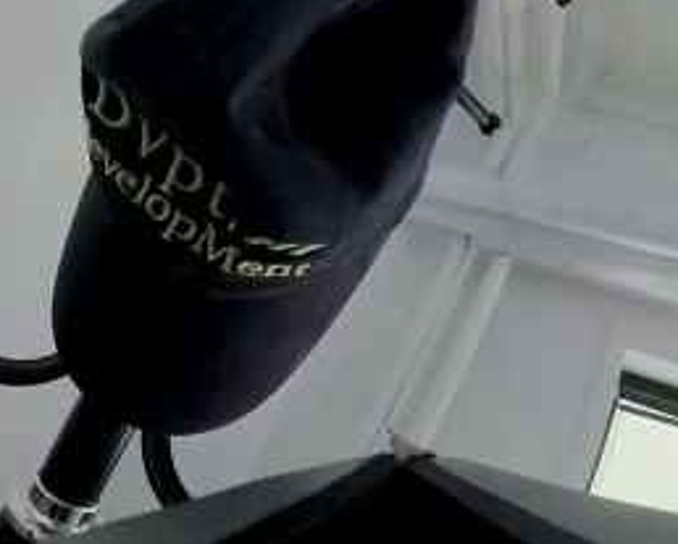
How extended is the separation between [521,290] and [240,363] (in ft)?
5.51

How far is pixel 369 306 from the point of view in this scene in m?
1.69

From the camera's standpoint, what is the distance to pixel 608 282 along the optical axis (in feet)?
4.57

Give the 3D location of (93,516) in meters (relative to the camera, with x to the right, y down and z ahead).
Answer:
(-0.123, 0.119, 0.166)

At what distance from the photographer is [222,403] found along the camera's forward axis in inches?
6.09

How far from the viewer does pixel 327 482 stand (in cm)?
9.5

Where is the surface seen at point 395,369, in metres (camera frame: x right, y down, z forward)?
(0.218, 0.386, 1.528)

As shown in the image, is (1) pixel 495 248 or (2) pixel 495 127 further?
(1) pixel 495 248

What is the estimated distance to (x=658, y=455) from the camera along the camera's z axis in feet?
4.51

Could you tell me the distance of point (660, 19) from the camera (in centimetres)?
141.8

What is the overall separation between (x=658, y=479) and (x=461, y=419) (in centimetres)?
102.9

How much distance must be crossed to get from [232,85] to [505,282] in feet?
5.71

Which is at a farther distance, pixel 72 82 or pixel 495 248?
pixel 495 248

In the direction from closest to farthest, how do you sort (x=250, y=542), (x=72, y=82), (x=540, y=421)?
(x=250, y=542), (x=72, y=82), (x=540, y=421)

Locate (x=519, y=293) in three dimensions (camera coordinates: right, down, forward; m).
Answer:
(0.777, 0.095, 1.603)

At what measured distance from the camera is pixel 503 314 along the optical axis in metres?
1.58

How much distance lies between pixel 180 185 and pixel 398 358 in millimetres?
1517

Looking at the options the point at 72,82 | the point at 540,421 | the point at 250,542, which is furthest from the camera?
the point at 540,421

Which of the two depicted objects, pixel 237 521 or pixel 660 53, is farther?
pixel 660 53

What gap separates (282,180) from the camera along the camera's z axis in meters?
0.08

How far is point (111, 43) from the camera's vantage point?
0.07 meters

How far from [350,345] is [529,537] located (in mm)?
1585

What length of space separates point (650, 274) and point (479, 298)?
687 millimetres
